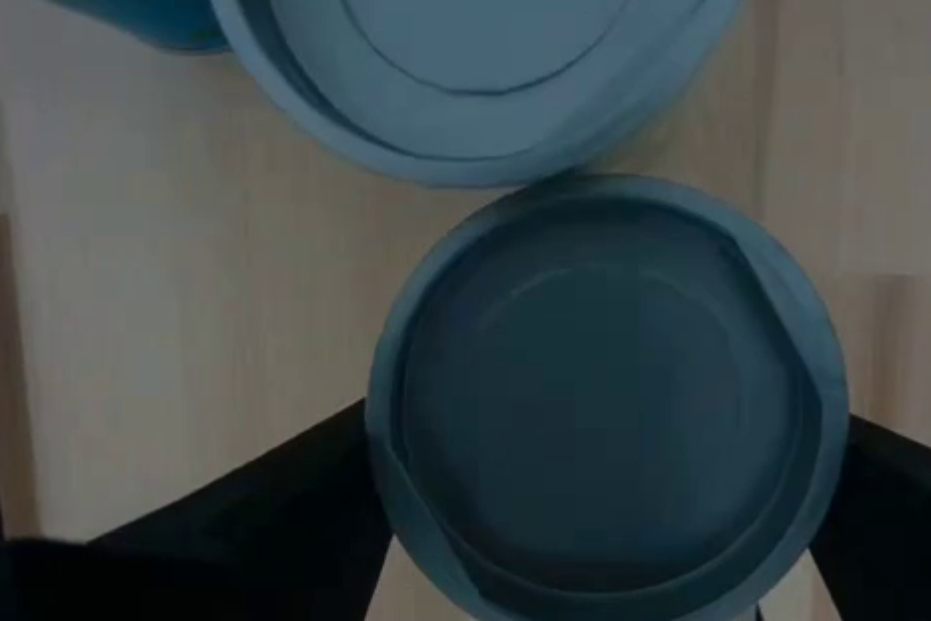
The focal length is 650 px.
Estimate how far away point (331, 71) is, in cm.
9.7
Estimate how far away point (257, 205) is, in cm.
19.1
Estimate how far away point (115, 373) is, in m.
0.203
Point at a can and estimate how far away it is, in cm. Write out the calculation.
Pixel: (601, 409)
Edge pixels: (365, 413), (847, 413)
Apparent size = 847 - 365 = 482 px
Actual size ≈ 6.5 cm
Distance from the camera = focal length * actual size / apparent size = 650 * 6.5 / 482 = 8.8 cm
